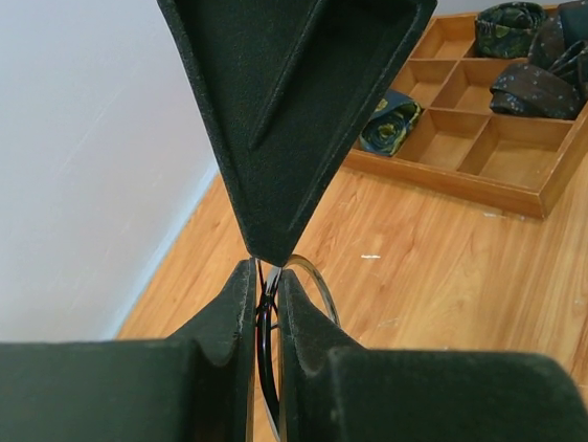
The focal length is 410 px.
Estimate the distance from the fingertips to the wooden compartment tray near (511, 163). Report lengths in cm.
Approximately 43.0 cm.
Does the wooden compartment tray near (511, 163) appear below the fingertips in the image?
No.
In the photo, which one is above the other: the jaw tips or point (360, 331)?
The jaw tips.
